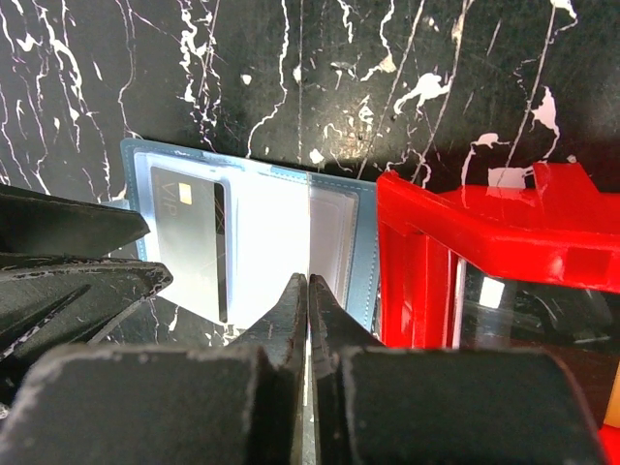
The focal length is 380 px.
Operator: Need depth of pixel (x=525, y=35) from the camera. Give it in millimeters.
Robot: 124 millimeters
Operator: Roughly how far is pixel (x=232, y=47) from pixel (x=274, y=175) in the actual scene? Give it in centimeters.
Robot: 6.1 centimeters
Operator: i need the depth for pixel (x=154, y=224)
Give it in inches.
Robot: 8.8 inches
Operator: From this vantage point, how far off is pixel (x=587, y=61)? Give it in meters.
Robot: 0.120 meters
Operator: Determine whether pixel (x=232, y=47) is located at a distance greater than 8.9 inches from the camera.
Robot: no
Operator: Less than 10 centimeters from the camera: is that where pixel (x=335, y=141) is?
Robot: no
